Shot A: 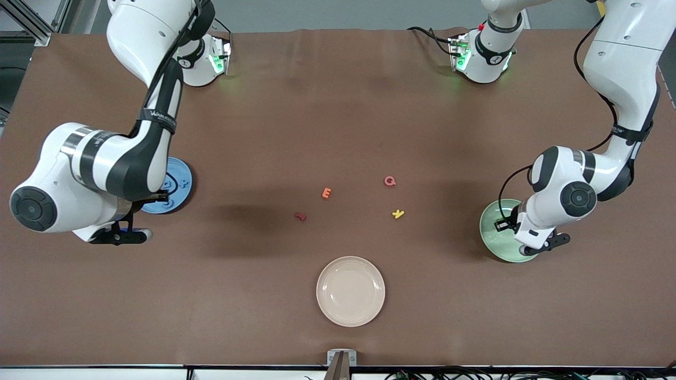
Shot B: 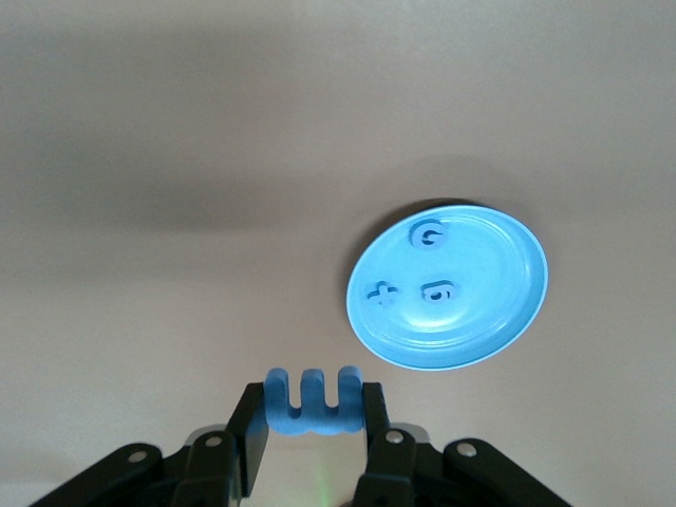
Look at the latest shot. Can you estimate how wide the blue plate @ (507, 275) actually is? 0.196 m
